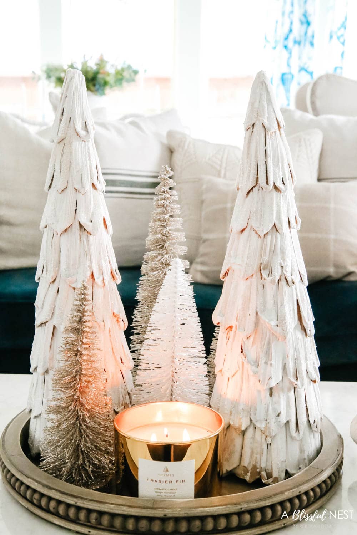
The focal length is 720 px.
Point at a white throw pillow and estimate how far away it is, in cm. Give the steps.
Position in the image: (225, 168)
Opposite edges: (176, 187), (321, 141)
Span in the image = sqrt((321 - 176)^2 + (187 - 141)^2) = 152 px
Physical span ≈ 45.7 cm
Depth = focal length * physical span / span in the image = 720 * 45.7 / 152 = 216.5 cm
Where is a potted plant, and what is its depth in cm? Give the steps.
Position in the image: (94, 76)
Opposite edges: (43, 74), (135, 77)
Span in the image = sqrt((135 - 43)^2 + (77 - 74)^2) = 92 px
Physical span ≈ 44.4 cm
Depth = focal length * physical span / span in the image = 720 * 44.4 / 92 = 347.5 cm
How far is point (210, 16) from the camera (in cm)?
457.4
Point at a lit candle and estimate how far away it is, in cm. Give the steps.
Position in the image: (172, 437)
Opposite edges: (115, 426), (216, 447)
Span in the image = sqrt((216 - 115)^2 + (447 - 426)^2) = 103 px
Physical span ≈ 11.8 cm
Depth = focal length * physical span / span in the image = 720 * 11.8 / 103 = 82.5 cm
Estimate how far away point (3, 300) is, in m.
1.848
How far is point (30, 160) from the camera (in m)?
2.042
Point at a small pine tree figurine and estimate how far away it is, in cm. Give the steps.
Position in the image: (265, 315)
Opposite edges: (262, 74), (268, 482)
Span in the image = sqrt((268 - 262)^2 + (482 - 74)^2) = 408 px
Physical span ≈ 45.4 cm
Depth = focal length * physical span / span in the image = 720 * 45.4 / 408 = 80.1 cm
